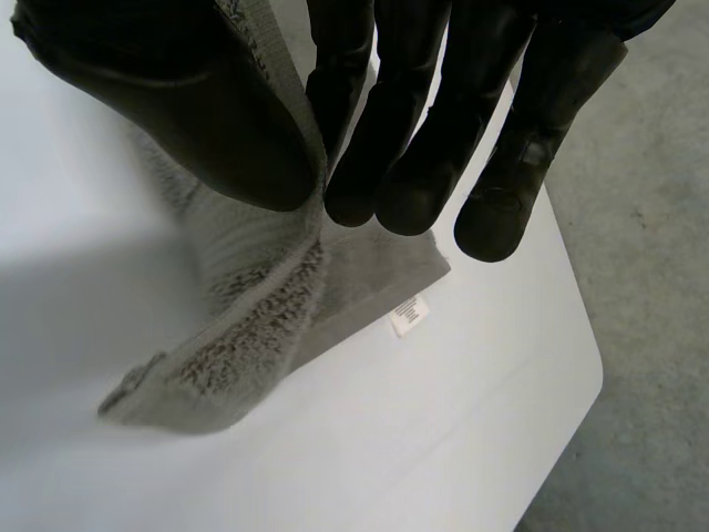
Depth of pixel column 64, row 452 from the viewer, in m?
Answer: 0.220 m
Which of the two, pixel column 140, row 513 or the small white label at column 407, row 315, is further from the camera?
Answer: The small white label at column 407, row 315
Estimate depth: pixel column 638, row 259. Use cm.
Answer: 62.4 cm
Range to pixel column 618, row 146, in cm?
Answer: 61.6 cm
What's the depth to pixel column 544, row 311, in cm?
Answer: 58.0 cm
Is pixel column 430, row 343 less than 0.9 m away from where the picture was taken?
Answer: Yes
